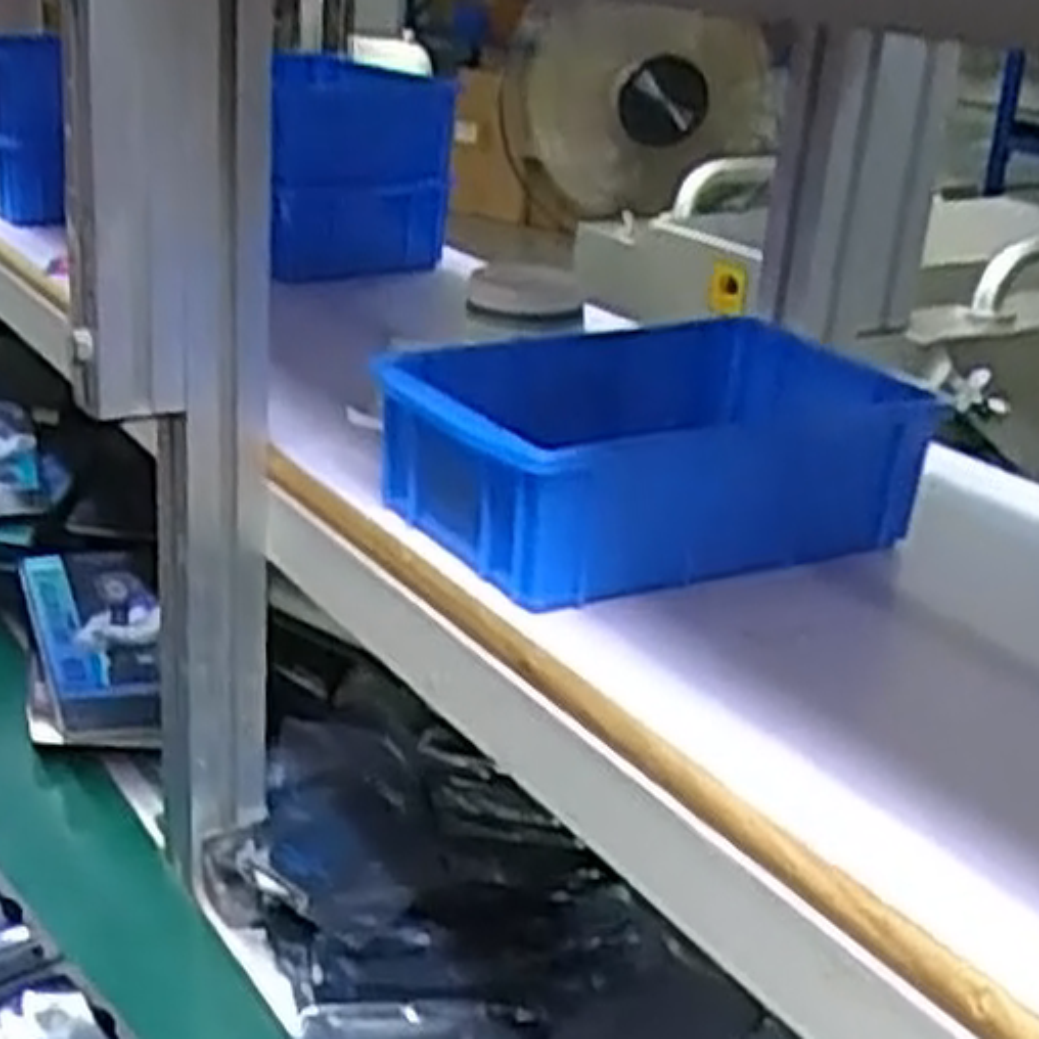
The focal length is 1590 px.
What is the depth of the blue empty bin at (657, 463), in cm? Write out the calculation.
Edge pixels: (381, 478), (941, 424)
Physical span ≈ 22.5 cm
Span in the image = √((941 − 381)² + (478 − 424)²) = 563 px
Distance = focal length × physical span / span in the image = 1590 × 22.5 / 563 = 63.5 cm
